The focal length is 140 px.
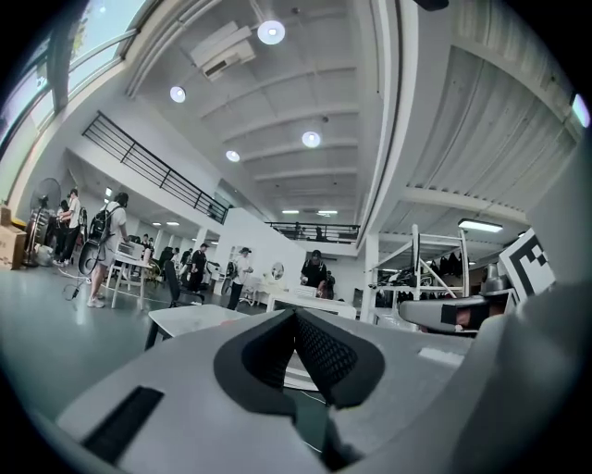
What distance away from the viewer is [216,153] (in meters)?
4.701

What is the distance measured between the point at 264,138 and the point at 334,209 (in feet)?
14.516

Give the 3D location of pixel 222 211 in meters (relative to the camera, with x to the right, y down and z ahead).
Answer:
(-3.193, -1.186, 5.727)

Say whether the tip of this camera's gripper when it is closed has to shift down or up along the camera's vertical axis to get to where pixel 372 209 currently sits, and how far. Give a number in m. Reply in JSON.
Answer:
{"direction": "up", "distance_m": 0.639}

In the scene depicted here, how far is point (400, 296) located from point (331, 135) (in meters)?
4.842

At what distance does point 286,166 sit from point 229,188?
2.799m

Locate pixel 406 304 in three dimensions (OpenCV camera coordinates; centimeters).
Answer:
(13.2, 7.8, 13.0)

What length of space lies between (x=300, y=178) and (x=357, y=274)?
187.76 inches

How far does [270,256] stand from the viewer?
4.565 m

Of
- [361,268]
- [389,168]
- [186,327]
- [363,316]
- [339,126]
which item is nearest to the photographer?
[186,327]

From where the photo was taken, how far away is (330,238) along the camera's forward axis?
586.8cm

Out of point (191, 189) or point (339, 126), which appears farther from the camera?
point (191, 189)

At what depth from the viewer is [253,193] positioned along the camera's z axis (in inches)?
268.66

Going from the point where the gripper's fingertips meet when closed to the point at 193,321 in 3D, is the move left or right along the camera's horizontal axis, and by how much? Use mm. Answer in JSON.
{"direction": "left", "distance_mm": 576}

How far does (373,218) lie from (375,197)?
0.453m

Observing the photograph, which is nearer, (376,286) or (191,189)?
(376,286)

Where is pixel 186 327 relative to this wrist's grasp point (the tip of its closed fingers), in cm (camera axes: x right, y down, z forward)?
(-55.4, 39.6, 41.9)

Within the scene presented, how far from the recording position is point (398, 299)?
2.444 m

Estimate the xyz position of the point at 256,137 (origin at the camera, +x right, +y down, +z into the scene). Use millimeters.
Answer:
(-1384, -3678, 4356)

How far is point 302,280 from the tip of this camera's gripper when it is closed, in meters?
2.759

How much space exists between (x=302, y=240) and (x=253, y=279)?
2617 mm

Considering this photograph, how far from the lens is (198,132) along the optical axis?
3.808 meters

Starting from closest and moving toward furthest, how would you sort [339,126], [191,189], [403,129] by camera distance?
[403,129], [339,126], [191,189]

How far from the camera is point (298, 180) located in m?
5.976

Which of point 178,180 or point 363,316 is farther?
point 178,180

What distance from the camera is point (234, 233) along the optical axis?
5.230 metres

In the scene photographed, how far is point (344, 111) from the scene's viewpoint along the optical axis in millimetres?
2994
